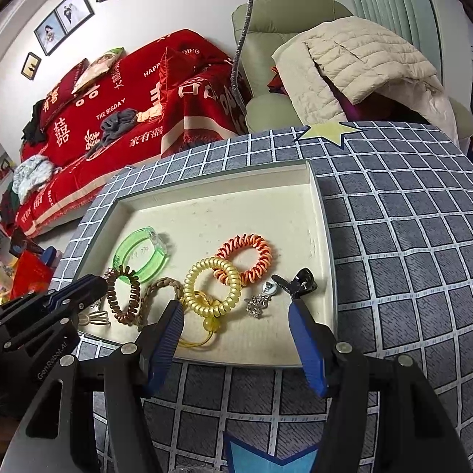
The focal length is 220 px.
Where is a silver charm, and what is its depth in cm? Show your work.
Pixel: (256, 302)
Edges: (248, 313), (271, 280)
Size in pixels = √((271 - 248)² + (313 - 280)²) = 40 px
True size ≈ 3.3 cm
Distance from the camera = focal length × true size / size in pixels = 220 × 3.3 / 40 = 18.1 cm
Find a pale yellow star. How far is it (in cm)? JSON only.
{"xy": [333, 132], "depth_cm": 31.5}
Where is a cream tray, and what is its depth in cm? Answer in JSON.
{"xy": [270, 201], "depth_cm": 25.5}
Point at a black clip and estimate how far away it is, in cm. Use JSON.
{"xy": [302, 285], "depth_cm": 16.7}
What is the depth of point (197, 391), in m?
0.15
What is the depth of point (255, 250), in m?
0.22
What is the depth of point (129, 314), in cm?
20.2
